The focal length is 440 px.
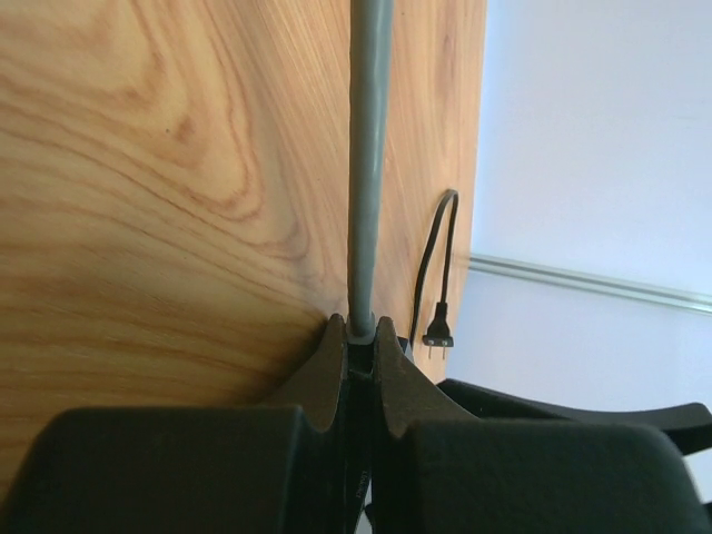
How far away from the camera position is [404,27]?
163mm

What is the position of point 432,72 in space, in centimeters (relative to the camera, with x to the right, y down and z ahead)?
(3.6, -10.2, 22.4)

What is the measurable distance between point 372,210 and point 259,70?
1.43 inches

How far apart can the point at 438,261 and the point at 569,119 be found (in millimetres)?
237

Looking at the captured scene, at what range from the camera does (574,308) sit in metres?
0.867

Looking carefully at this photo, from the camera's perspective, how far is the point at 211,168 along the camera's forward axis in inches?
2.93

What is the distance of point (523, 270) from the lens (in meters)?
0.888

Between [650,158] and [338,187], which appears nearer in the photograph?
[338,187]

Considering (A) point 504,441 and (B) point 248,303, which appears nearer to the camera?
(A) point 504,441

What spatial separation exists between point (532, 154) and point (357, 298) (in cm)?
51.2

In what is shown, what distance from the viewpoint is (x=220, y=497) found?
0.097ft

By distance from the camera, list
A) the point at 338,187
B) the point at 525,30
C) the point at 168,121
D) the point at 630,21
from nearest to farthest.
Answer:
the point at 168,121, the point at 338,187, the point at 630,21, the point at 525,30

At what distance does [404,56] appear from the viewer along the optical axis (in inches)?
6.73

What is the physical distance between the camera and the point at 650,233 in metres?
0.636

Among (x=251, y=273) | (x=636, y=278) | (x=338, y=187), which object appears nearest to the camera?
(x=251, y=273)

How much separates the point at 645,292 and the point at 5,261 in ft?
3.127

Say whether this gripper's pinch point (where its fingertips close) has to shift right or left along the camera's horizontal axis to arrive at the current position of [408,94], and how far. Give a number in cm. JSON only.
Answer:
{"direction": "right", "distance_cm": 2.1}

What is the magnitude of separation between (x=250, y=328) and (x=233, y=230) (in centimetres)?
2.5

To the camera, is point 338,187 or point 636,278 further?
point 636,278

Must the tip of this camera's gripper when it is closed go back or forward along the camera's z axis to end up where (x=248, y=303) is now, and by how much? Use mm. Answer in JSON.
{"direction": "back", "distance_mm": 54}

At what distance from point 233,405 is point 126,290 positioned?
0.045m

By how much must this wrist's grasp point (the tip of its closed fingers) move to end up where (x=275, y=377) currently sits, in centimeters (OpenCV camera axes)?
(-2.2, 0.8, -3.4)

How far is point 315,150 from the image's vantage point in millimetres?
112

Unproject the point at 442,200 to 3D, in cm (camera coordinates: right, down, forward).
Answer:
(6.0, -5.3, 33.4)

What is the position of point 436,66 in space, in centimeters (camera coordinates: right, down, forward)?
(3.9, -10.9, 23.0)

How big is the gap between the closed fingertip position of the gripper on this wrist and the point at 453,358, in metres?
0.774

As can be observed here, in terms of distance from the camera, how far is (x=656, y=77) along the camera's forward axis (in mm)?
399
